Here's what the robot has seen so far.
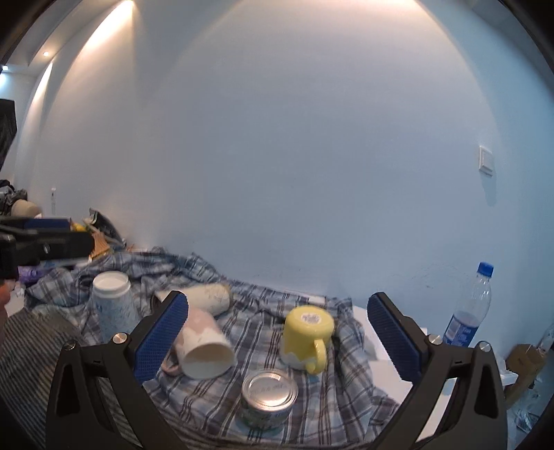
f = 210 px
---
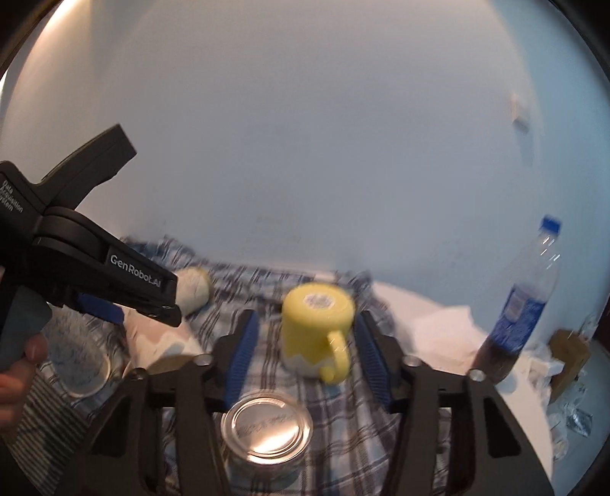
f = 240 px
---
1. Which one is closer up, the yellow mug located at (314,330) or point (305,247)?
The yellow mug located at (314,330).
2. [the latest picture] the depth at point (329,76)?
It's about 15.1 inches away.
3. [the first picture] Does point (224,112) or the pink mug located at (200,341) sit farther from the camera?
The farther one is point (224,112).
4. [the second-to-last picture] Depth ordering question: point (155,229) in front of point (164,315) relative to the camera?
nope
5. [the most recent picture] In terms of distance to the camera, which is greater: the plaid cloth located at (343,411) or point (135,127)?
Looks like point (135,127).
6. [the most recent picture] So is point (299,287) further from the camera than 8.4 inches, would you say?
yep
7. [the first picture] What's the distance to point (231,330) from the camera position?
About 15.0 inches.
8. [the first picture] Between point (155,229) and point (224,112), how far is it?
~17.5 inches
